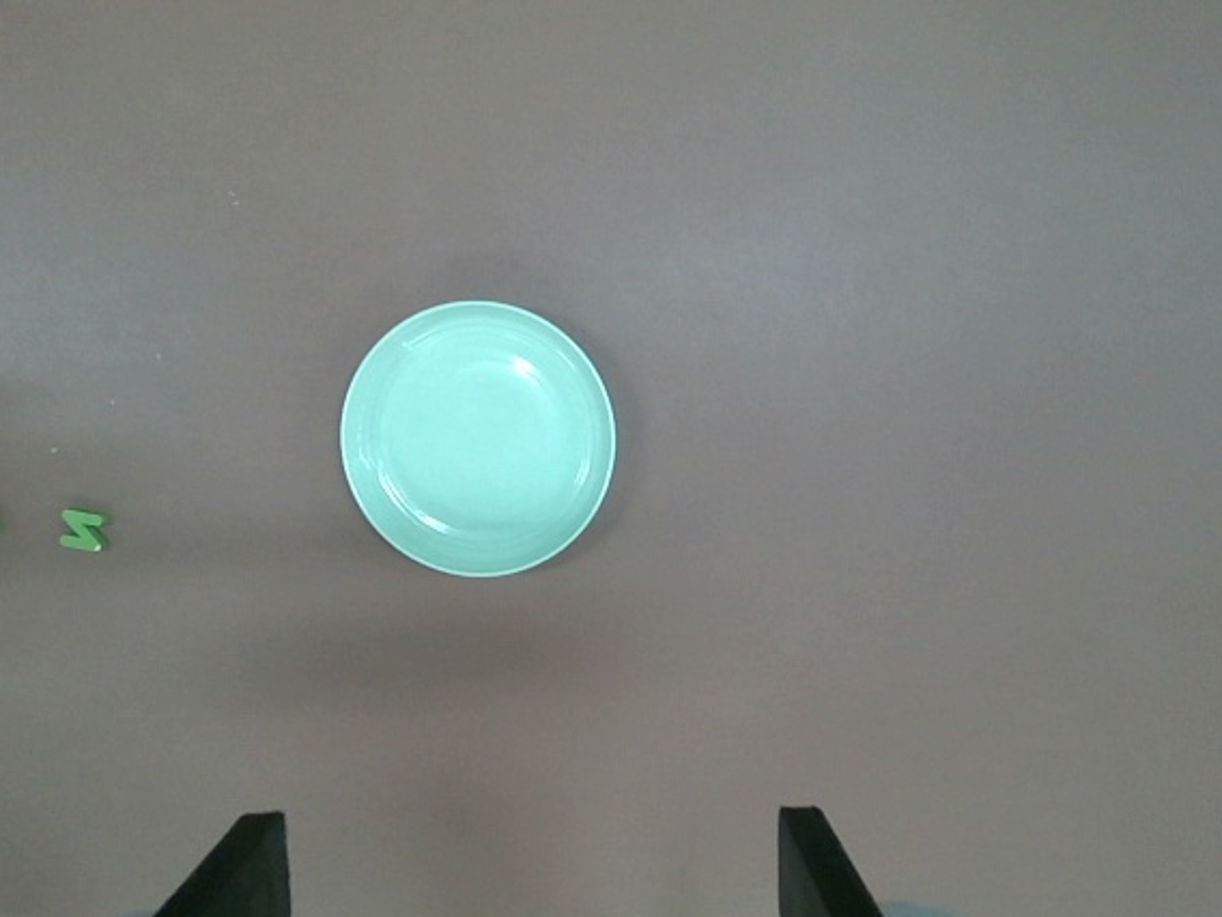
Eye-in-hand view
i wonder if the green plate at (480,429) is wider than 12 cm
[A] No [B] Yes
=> B
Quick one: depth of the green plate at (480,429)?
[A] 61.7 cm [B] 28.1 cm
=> A
